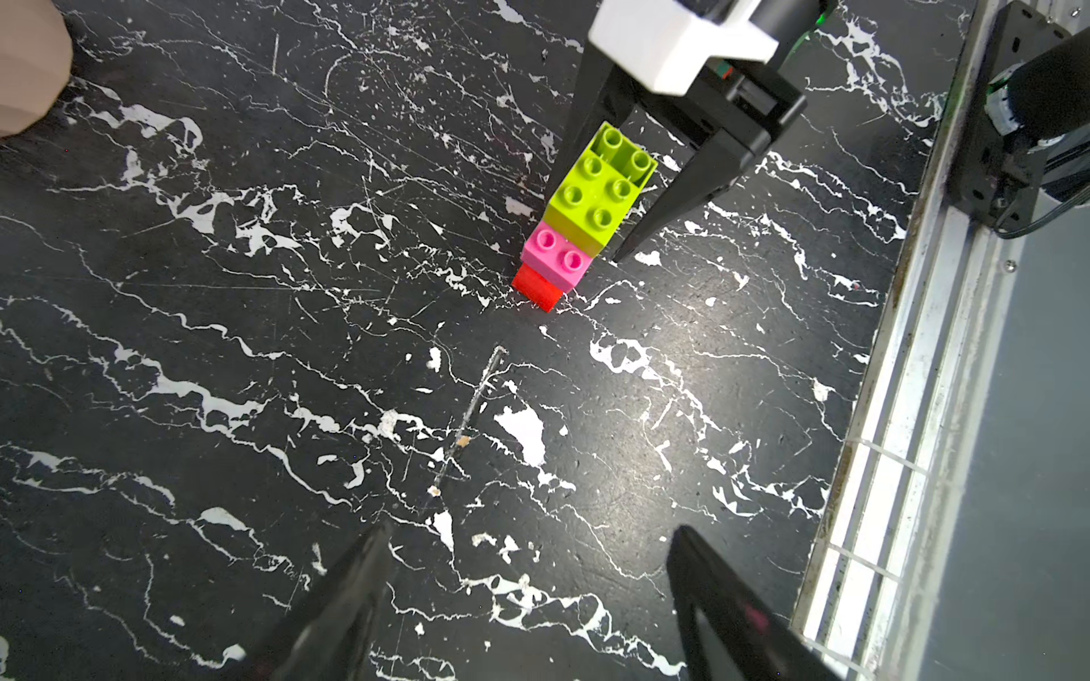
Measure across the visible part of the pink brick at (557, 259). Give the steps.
Physical size ≈ 3.2 cm
Edge pixels: (528, 238), (581, 277)
Size in the image = √((581 − 528)² + (277 − 238)²) = 66 px
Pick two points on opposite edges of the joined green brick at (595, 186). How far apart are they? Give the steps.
Physical size ≈ 3.1 cm
Edge pixels: (571, 169), (630, 211)
Size in the image = √((630 − 571)² + (211 − 169)²) = 72 px
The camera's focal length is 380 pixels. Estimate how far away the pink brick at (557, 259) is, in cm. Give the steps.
Depth = focal length × physical size ÷ size in the image = 380 × 3.2 ÷ 66 = 18.4 cm
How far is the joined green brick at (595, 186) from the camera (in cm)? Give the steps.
Depth = focal length × physical size ÷ size in the image = 380 × 3.1 ÷ 72 = 16.4 cm
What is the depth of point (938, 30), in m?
0.336
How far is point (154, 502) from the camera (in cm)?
22.0
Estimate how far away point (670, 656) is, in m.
0.249
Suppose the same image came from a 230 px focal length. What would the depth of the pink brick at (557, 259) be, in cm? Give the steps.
Depth = focal length × physical size ÷ size in the image = 230 × 3.2 ÷ 66 = 11.2 cm
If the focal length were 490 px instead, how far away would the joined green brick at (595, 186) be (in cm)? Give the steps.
Depth = focal length × physical size ÷ size in the image = 490 × 3.1 ÷ 72 = 21.1 cm
